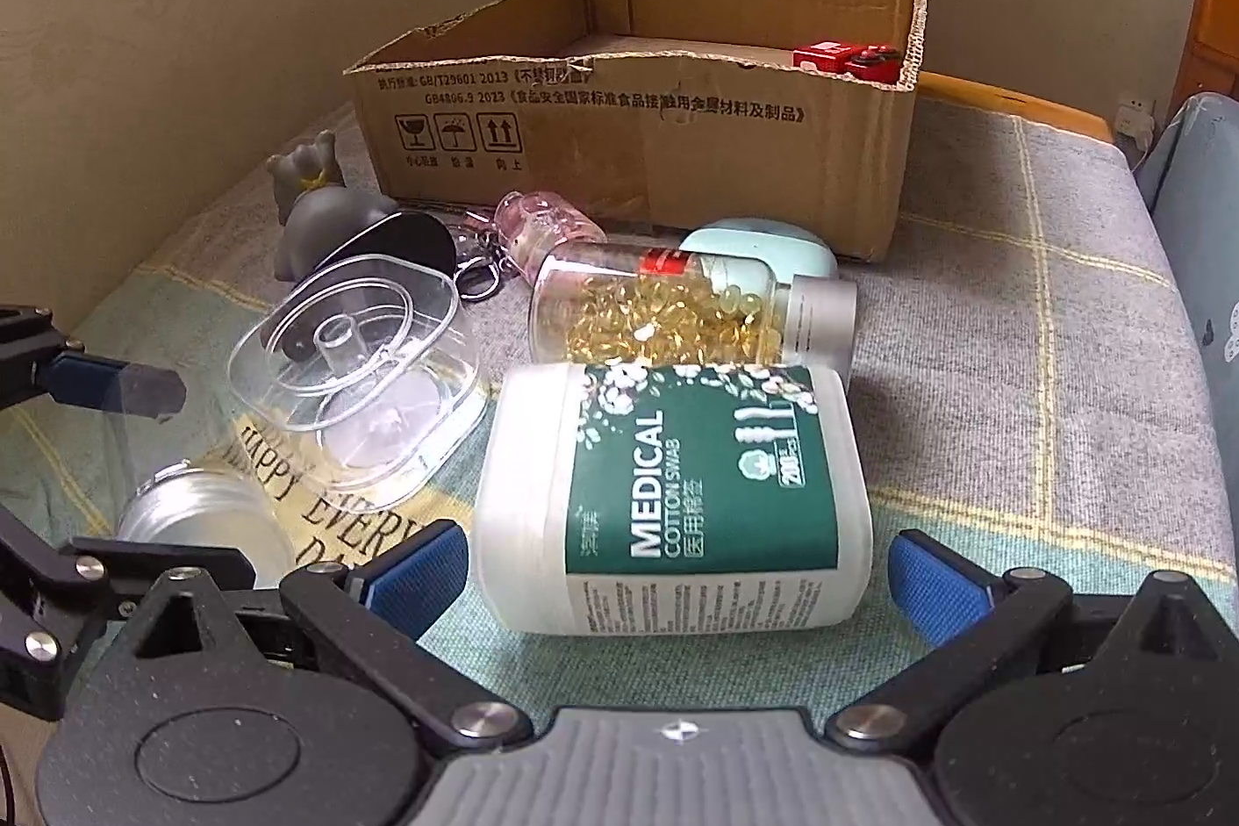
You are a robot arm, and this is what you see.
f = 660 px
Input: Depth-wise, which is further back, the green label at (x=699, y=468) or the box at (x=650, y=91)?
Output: The box
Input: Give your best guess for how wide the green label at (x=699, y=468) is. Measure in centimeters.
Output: Approximately 5.4 cm
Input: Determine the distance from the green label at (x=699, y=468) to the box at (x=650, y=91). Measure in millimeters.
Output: Approximately 154 mm
